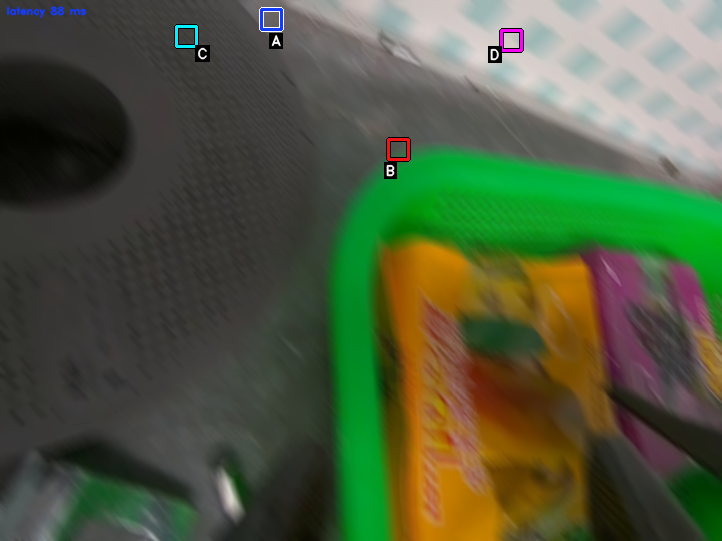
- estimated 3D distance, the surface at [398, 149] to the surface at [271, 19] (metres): 0.119
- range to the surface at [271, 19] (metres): 0.323
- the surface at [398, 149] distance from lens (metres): 0.342
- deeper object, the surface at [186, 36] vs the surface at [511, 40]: surface at [511, 40]
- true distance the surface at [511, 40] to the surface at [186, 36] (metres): 0.290
